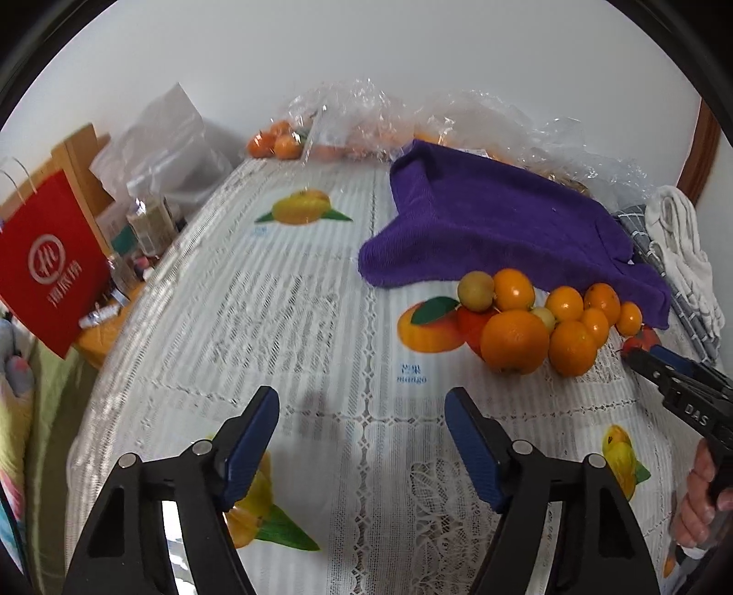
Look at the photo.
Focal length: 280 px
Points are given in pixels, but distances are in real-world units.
The estimated distance from the spot at <410, 189> to the spot at <242, 224> is 0.157 meters.
The direct distance between the spot at <431, 170> and the spot at <483, 412> works out to 0.274 meters.
Seen from the camera, the spot at <242, 224> lies at a depth of 0.232 meters.
The distance between the lens and the spot at <410, 189> is 0.237 meters.
The distance from the camera to the spot at <462, 213> is 0.262 meters.
